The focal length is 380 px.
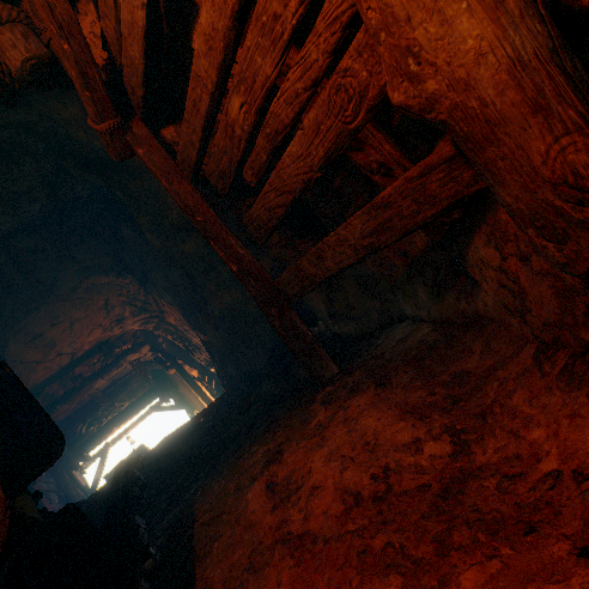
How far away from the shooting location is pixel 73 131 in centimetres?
531

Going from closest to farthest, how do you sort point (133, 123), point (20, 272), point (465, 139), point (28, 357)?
1. point (465, 139)
2. point (133, 123)
3. point (20, 272)
4. point (28, 357)

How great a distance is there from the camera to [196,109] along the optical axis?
2524mm

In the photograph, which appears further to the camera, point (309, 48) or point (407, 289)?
point (407, 289)

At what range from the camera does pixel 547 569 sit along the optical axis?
3.24 feet

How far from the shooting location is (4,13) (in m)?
2.95

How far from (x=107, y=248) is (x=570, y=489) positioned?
28.7 ft

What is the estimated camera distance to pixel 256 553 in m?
2.01

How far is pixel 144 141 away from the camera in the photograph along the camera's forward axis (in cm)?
325

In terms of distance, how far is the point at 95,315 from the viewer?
382 inches

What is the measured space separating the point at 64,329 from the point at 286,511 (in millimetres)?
9096

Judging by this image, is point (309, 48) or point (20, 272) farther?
point (20, 272)

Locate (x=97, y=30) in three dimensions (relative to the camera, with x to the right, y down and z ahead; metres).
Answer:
(-1.67, -2.25, 3.18)

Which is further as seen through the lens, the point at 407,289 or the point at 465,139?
the point at 407,289

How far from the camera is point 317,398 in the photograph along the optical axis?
2919mm

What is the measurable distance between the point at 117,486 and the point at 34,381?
7589mm

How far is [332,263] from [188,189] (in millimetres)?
1588

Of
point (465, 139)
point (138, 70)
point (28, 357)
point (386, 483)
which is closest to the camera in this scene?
point (465, 139)

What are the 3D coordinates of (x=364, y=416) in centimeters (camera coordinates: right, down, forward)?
(42, 71, 231)

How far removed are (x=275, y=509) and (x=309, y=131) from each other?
199cm

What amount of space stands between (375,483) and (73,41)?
3401 millimetres

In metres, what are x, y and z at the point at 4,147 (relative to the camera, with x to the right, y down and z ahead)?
(-3.78, -1.93, 5.03)

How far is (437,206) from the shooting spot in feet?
5.26
